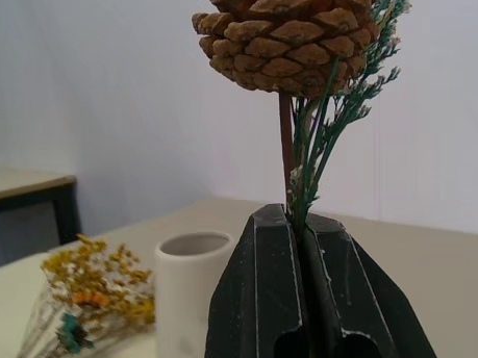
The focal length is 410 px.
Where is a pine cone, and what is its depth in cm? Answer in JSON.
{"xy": [295, 1], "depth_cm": 8.3}
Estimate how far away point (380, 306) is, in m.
0.065
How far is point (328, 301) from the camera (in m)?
0.064
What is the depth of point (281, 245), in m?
0.075
